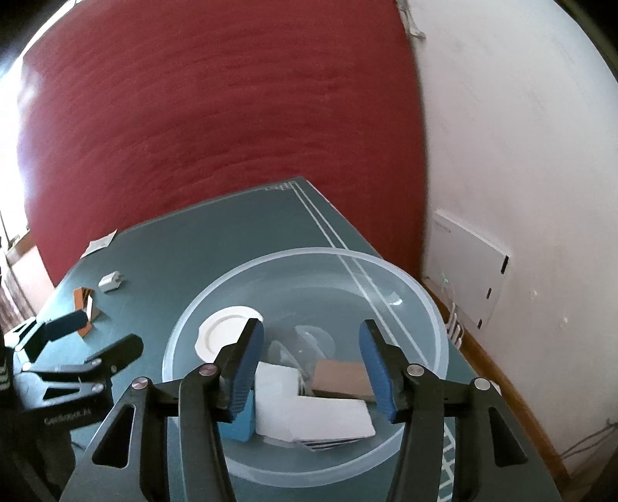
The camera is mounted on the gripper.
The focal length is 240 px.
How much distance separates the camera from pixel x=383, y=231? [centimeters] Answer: Pixel x=383, y=231 sits about 83.8 centimeters away.
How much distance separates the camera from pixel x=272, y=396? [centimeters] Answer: Pixel x=272, y=396 sits about 13.0 centimeters away.
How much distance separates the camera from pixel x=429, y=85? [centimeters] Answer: Pixel x=429, y=85 sits about 55.4 centimeters away.
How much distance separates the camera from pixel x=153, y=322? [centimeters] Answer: Pixel x=153, y=322 sits about 24.5 centimeters away.
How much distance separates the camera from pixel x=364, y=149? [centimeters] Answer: Pixel x=364, y=149 sits about 68.2 centimeters away.
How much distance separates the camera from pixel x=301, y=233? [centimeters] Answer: Pixel x=301, y=233 sits about 37.5 centimeters away.
